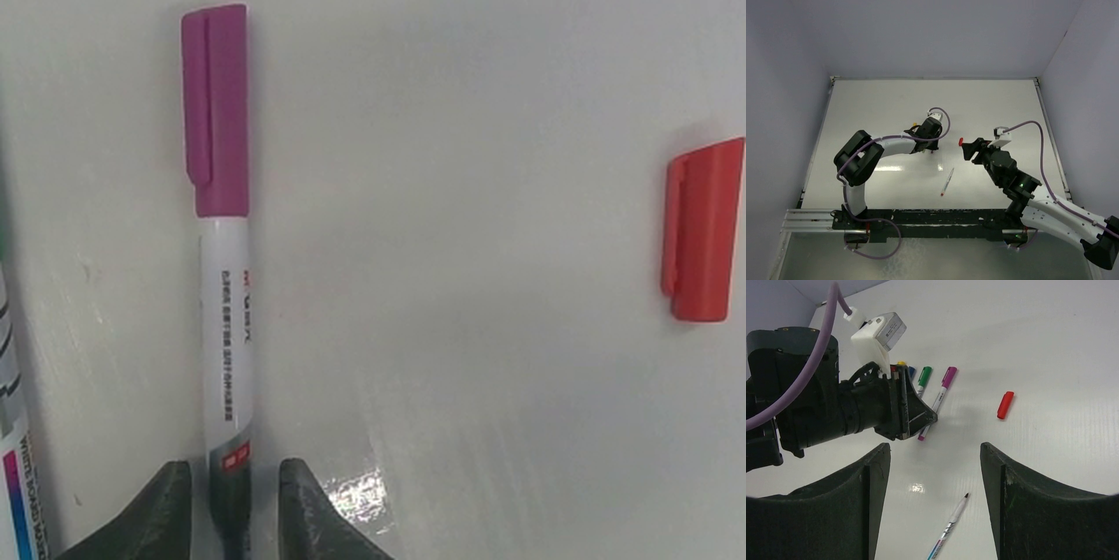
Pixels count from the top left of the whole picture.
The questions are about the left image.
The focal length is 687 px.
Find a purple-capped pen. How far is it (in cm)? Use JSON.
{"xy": [222, 282], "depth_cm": 14.0}
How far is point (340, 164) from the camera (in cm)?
14.8
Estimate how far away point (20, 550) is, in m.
0.14
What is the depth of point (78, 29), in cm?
13.5
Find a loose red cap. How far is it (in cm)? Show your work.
Pixel: (702, 229)
Edge pixels: (690, 322), (706, 146)
Apparent span = √((706 - 690)² + (322 - 146)²) = 177 px
Real span ≈ 4.0 cm
Depth = focal length · real span / apparent span = 687 · 4.0 / 177 = 15.5 cm
